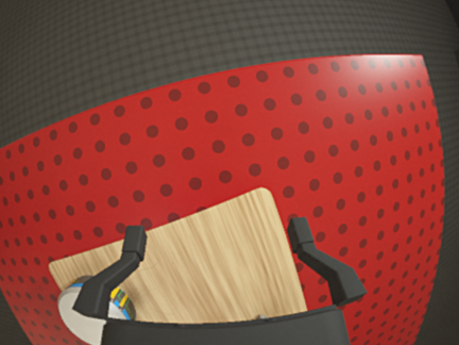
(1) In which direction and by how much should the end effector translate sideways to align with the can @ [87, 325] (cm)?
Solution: 12.8 cm to the left
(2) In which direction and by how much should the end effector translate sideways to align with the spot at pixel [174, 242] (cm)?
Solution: 3.4 cm to the left
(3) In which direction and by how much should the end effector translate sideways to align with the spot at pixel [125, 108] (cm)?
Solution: 7.7 cm to the left
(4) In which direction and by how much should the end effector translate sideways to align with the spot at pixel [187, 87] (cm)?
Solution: 2.0 cm to the left
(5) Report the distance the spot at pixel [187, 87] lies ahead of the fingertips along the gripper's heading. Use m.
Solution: 0.118 m
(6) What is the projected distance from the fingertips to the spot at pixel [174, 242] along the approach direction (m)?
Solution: 0.035 m
